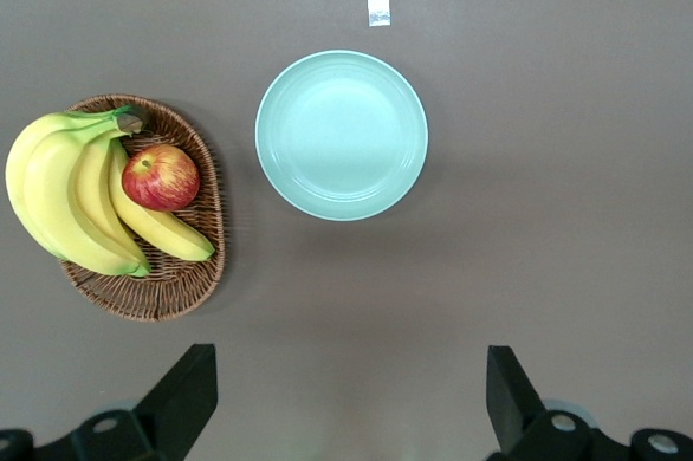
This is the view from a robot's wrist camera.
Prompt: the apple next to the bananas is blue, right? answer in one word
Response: red

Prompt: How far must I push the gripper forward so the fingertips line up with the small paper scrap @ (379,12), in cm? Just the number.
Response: 37.2

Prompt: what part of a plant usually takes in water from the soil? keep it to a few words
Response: the roots

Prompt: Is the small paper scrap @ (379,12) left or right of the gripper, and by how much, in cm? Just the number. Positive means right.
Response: 0.6

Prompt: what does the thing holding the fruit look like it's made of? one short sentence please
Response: it looks like it's made of woven wicker.

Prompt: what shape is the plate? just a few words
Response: round, like a circle

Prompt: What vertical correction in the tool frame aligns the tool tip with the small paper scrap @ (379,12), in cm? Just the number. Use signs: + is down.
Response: -22.2

